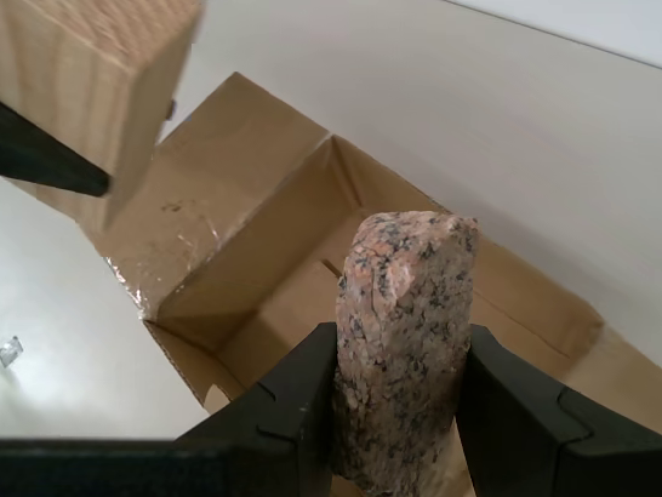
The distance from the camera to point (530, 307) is 32.7 cm.
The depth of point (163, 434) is 41.8 cm.
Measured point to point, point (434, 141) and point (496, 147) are 6.1 cm apart.
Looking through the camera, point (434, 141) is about 47.7 cm away.
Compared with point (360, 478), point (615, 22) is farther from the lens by 35.2 cm.
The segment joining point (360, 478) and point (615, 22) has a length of 50.8 cm.
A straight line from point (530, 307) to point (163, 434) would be 32.4 cm long.
